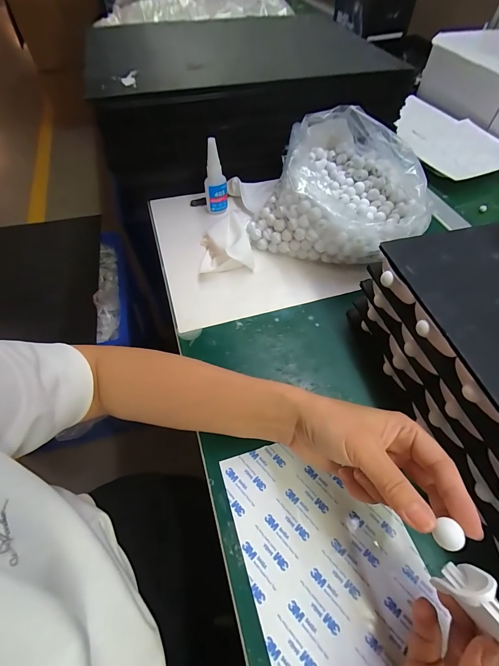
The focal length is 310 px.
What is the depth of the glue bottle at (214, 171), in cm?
46.6
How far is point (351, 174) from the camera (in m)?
0.395
